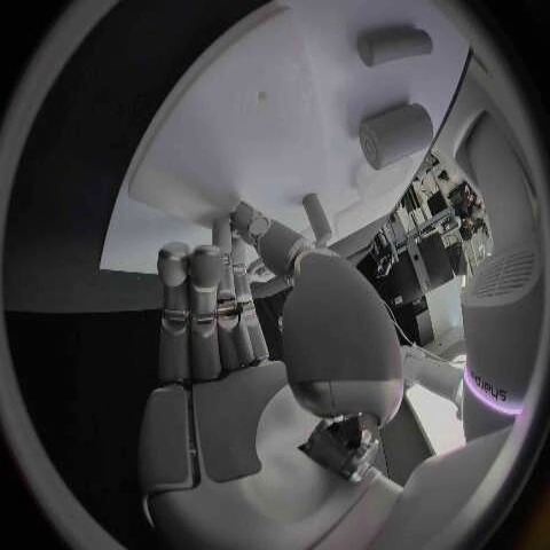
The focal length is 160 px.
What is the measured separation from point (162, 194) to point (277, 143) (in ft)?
0.256

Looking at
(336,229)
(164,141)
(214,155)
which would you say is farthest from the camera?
(336,229)

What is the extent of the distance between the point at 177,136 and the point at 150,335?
37.5cm

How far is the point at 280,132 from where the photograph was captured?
0.259ft

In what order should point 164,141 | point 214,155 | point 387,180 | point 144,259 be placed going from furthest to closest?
point 387,180
point 144,259
point 214,155
point 164,141

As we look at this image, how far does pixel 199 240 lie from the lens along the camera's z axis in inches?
6.14

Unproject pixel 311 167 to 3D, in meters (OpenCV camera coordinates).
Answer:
(0.034, -0.072, 0.116)

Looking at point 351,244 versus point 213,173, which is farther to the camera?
point 351,244

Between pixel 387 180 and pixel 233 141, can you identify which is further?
pixel 387 180

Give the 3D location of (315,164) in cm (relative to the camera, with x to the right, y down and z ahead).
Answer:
(3.8, -7.4, 11.4)

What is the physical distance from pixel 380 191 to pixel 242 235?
0.225 metres

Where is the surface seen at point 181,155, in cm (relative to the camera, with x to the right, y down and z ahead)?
(-4.8, -5.1, 6.5)

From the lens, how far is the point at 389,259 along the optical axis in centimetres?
95.5

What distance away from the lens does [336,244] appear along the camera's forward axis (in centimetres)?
41.2

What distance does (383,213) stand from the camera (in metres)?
0.310

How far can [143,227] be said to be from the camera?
0.337 feet

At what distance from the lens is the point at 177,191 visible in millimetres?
82

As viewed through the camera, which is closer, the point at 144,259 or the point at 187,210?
the point at 187,210

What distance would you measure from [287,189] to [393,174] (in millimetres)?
170

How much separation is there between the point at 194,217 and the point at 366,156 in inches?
5.99

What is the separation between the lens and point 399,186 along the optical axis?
7.85 inches

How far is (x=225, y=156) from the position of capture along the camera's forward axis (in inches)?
3.11

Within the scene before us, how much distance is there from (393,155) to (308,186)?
8.0 cm
